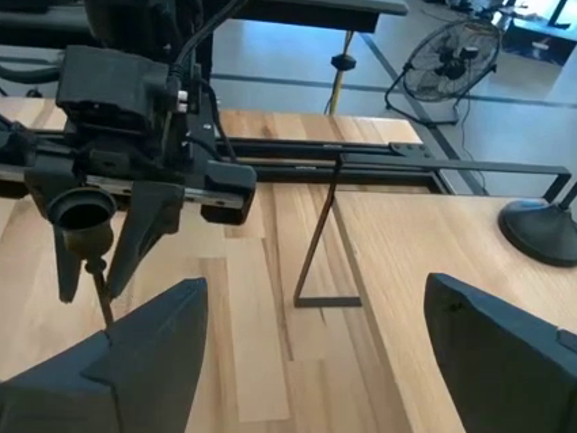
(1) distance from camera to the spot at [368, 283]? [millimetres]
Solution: 281 mm
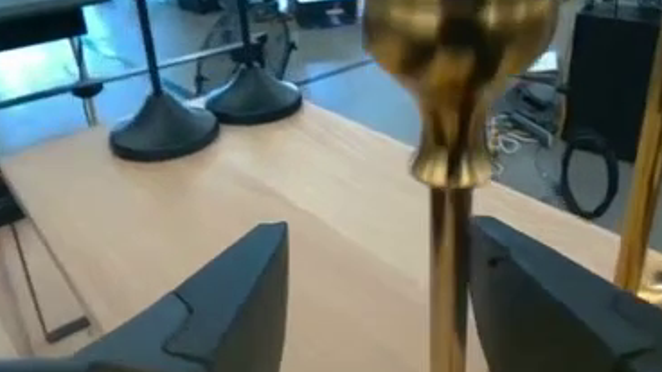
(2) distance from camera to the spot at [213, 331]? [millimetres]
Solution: 64 mm
